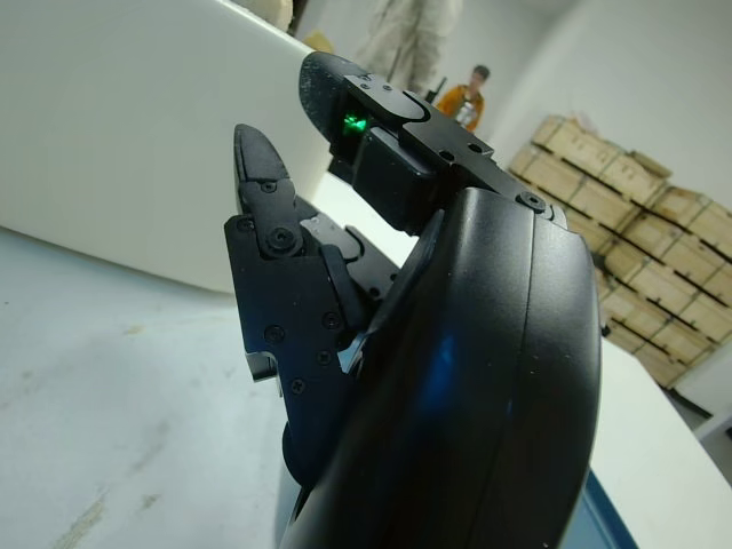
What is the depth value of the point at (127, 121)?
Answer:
Roughly 6.7 in from the viewpoint.
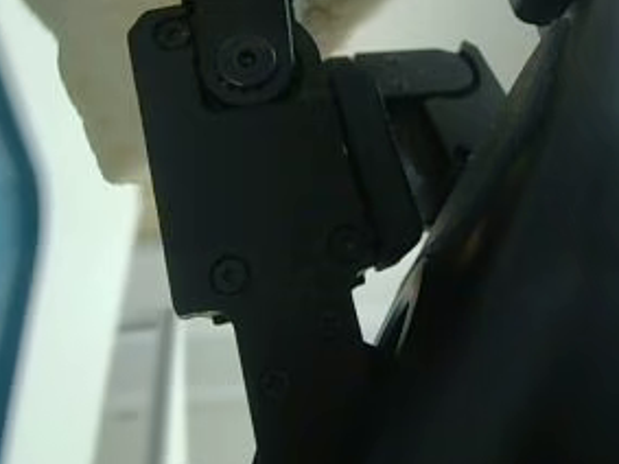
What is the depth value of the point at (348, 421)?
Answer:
Roughly 2.9 in from the viewpoint.
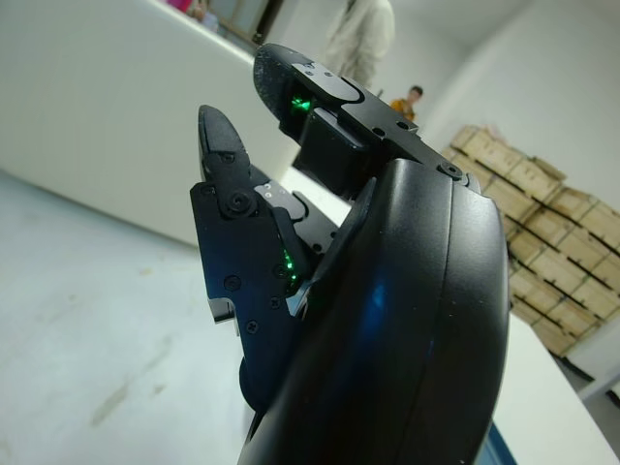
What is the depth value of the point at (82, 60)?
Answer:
Roughly 7.0 in from the viewpoint.
